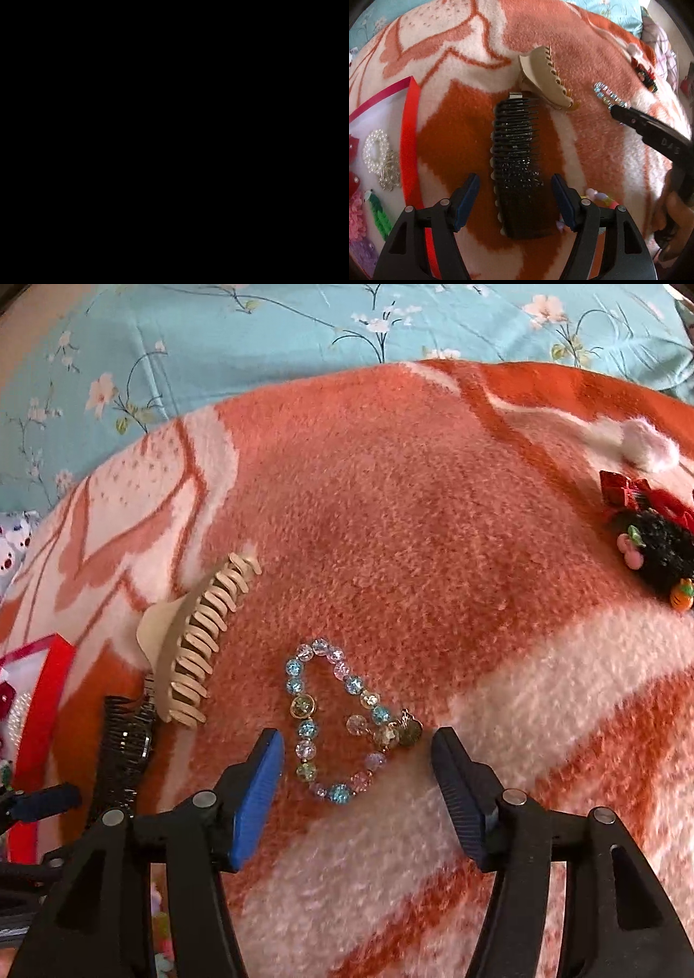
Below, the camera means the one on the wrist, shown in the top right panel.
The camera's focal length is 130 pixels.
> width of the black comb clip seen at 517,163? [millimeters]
approximately 44 mm
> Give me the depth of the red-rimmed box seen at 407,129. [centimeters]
approximately 9.4 cm
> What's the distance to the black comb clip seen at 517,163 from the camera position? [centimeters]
approximately 12.0 cm
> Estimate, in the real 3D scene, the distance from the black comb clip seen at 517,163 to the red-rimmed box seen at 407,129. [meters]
approximately 0.110 m
